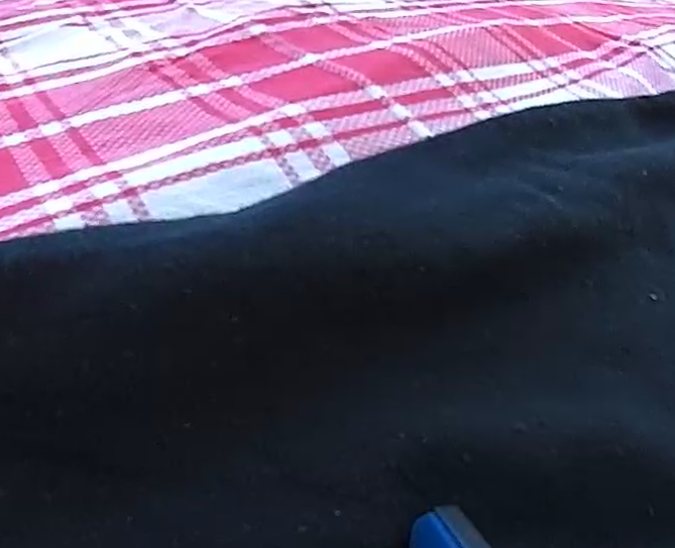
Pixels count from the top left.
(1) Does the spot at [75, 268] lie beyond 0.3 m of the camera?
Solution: no
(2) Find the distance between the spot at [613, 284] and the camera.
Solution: 0.162 m
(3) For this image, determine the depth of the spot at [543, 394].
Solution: 0.132 m
